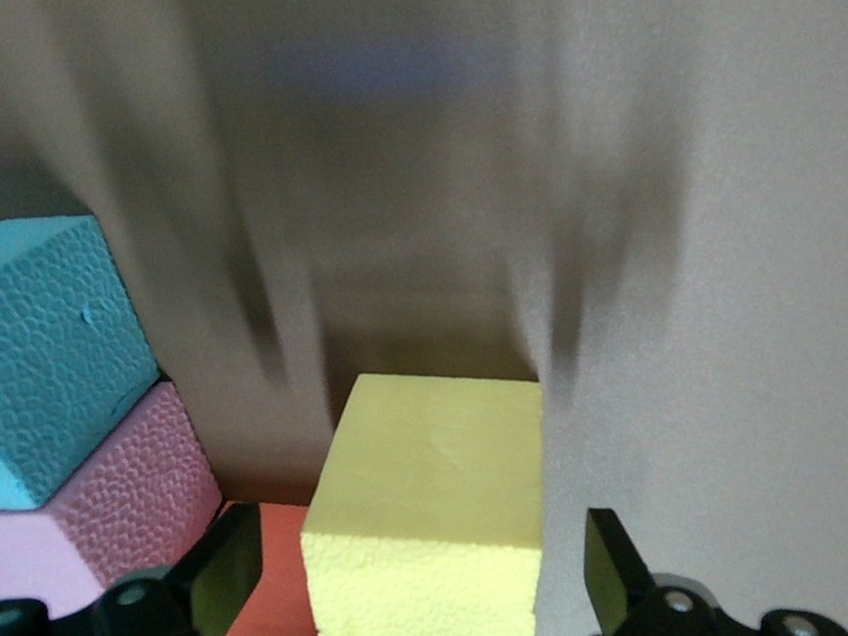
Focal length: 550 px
<question>does the yellow block fall within 20 millimeters of gripper tips
Return a boolean.</question>
<answer>False</answer>
